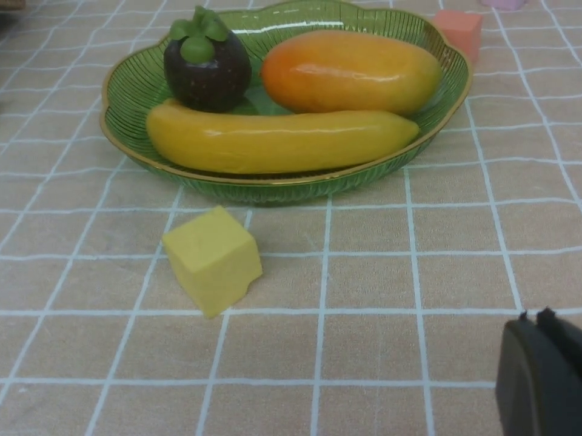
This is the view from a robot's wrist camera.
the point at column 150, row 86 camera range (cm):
42.0
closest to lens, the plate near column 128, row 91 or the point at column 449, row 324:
point at column 449, row 324
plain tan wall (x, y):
not visible
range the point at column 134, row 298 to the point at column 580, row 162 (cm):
27.6
